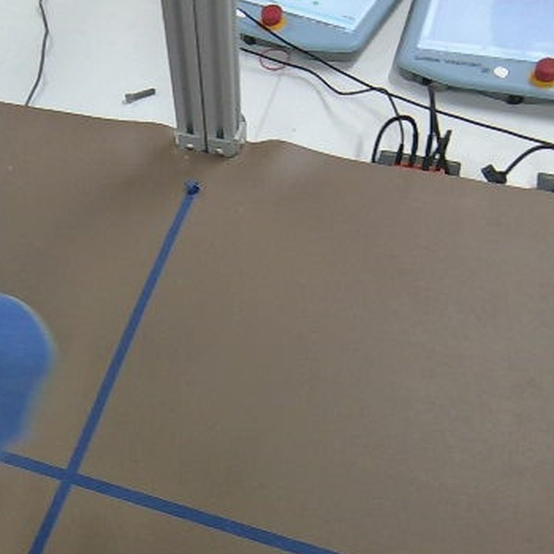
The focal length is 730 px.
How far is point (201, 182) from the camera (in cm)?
75.9
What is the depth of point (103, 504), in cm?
59.2
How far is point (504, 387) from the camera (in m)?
0.603
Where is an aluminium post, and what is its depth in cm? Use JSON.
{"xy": [201, 51], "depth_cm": 66.9}
